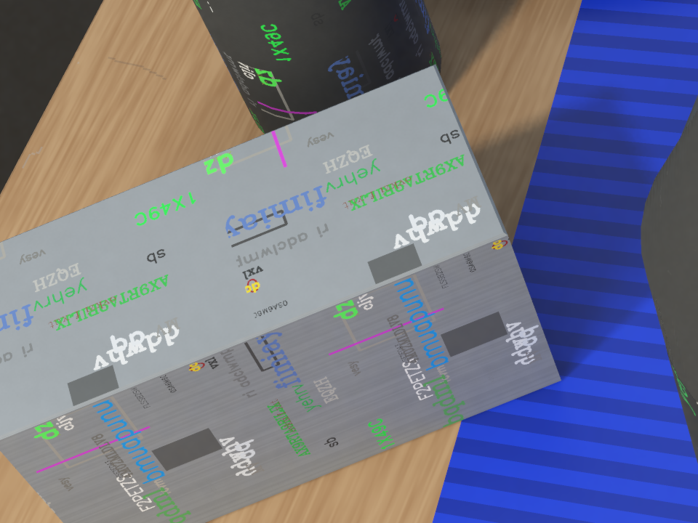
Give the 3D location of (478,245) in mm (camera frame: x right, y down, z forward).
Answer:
(36, -4, 618)

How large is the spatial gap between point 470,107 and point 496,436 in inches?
4.98

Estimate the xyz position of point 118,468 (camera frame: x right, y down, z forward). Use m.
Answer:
(-0.069, 0.061, 0.655)

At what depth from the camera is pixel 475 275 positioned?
2.063 ft

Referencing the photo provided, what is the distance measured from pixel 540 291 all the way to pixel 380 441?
73 millimetres

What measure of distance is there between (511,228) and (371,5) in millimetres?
88

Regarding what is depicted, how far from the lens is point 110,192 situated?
0.774m

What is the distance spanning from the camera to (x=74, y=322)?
638 millimetres

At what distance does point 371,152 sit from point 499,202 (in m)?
0.099

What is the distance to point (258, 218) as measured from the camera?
641 millimetres

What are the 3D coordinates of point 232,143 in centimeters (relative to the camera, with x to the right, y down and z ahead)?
(-4.1, -4.1, 77.2)

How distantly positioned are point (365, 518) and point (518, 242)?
106mm

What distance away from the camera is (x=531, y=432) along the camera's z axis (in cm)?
68.5

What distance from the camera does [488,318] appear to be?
25.56 inches

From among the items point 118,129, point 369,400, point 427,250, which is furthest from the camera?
point 118,129

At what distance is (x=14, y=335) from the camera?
0.641 metres

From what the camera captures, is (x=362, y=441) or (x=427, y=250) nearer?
(x=427, y=250)

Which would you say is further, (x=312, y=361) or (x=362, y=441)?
(x=362, y=441)

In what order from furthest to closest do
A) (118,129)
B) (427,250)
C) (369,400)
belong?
(118,129), (369,400), (427,250)

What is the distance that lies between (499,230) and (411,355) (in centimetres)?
5.6

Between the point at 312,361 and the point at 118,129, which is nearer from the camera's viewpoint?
the point at 312,361

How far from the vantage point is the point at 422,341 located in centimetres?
64.9

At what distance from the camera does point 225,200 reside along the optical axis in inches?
25.47
